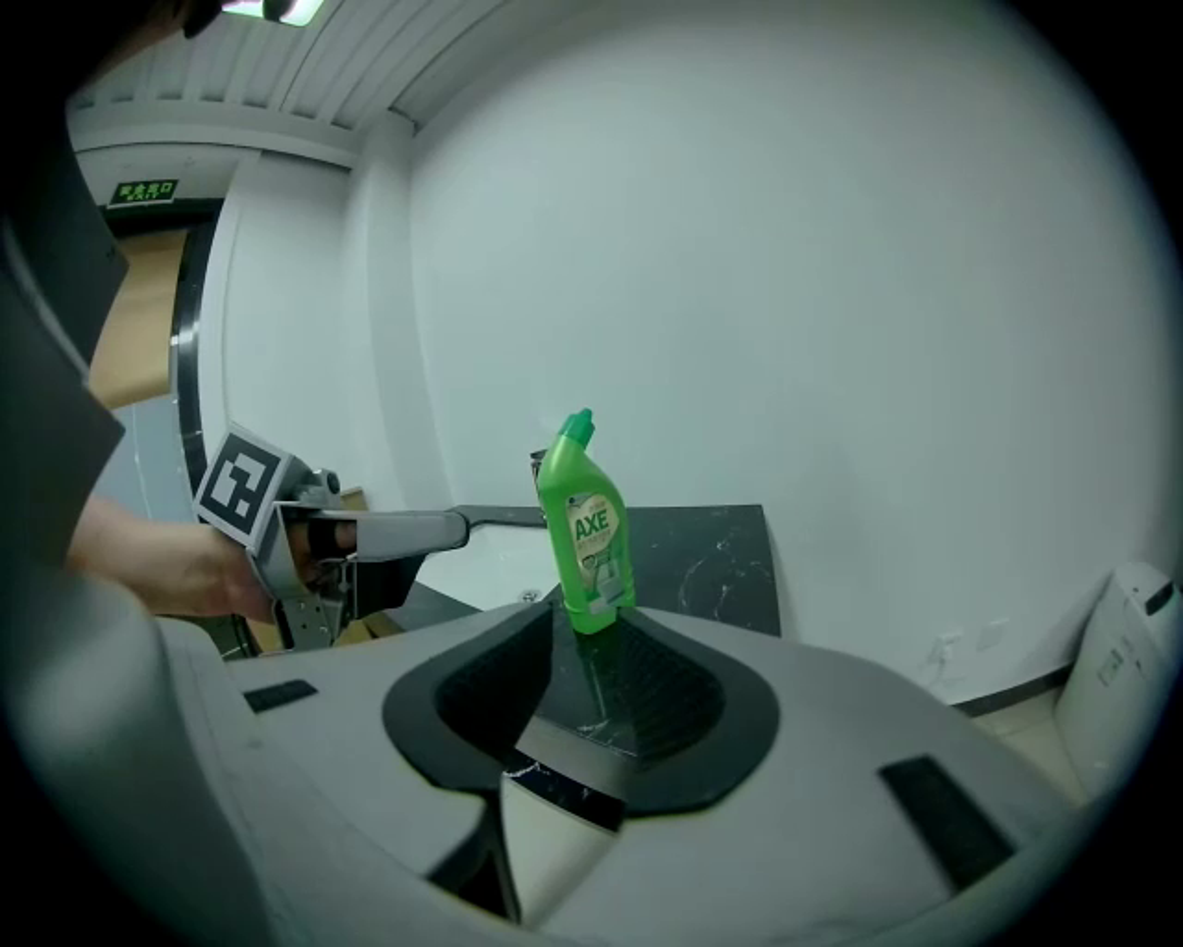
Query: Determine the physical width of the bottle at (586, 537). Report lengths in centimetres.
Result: about 8.3 centimetres
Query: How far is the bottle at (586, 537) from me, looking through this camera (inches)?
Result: about 10.5 inches
